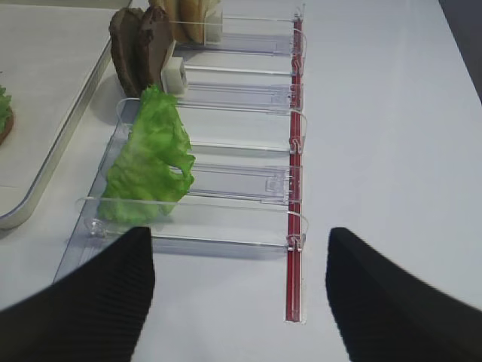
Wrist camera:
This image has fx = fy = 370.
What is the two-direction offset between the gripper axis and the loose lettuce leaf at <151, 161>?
0.069 meters left, then 0.031 meters down.
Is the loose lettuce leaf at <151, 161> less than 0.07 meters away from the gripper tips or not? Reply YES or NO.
NO.
